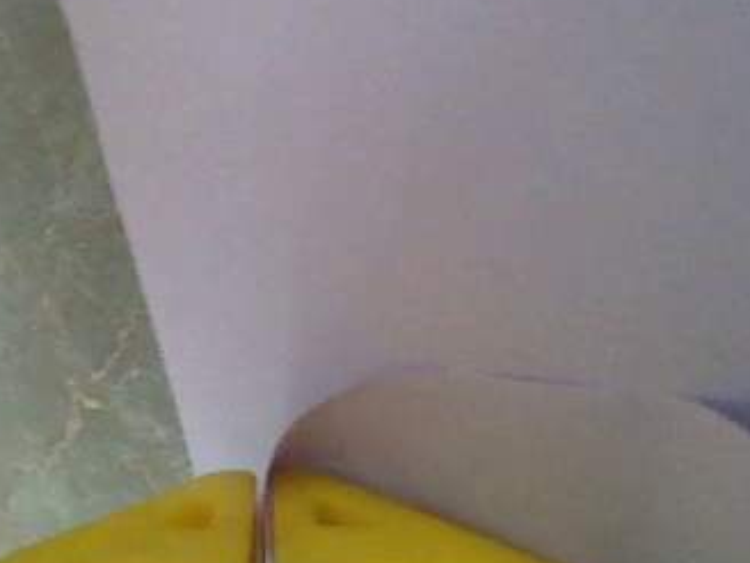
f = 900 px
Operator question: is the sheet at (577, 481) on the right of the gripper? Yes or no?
Yes
